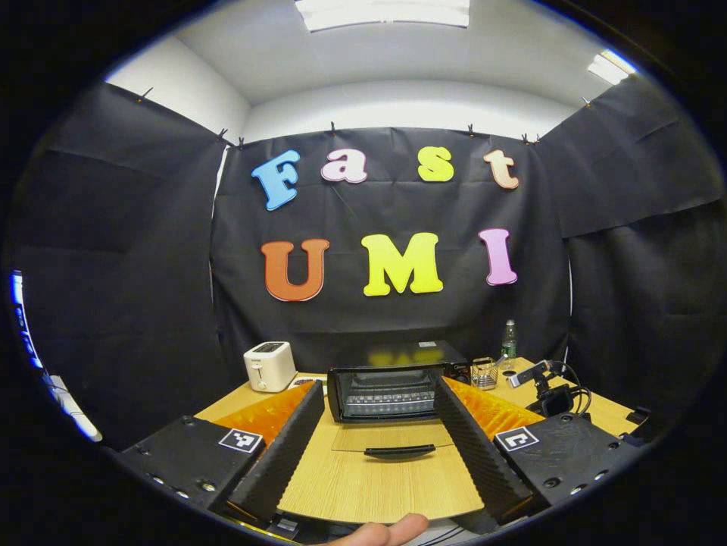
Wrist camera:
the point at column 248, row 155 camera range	1065 mm
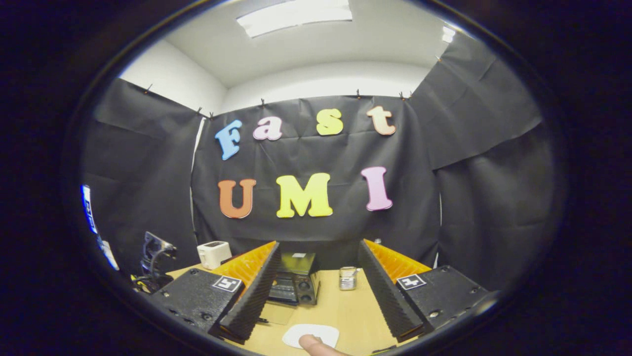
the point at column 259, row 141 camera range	1124 mm
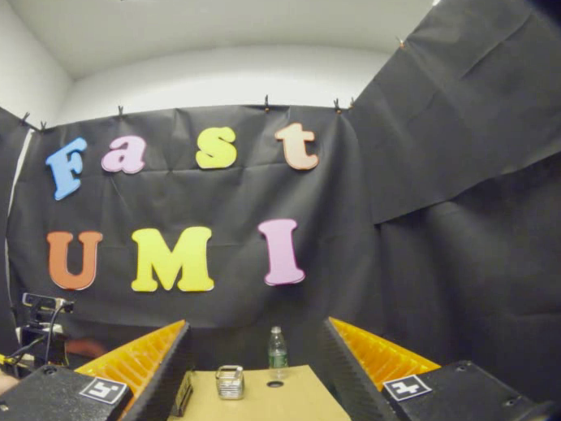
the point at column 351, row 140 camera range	1341 mm
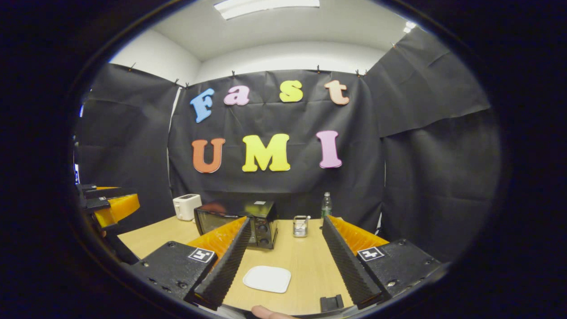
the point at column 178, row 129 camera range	1093 mm
